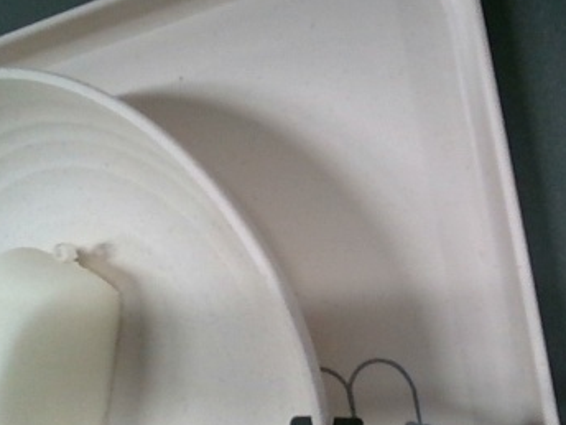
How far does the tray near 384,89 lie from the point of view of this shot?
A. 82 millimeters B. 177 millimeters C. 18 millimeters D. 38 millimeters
B
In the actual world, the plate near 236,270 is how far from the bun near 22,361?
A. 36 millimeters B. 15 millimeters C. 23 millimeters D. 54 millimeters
D
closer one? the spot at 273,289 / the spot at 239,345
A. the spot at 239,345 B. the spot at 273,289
B
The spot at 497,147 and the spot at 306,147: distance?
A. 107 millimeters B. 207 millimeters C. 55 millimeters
C
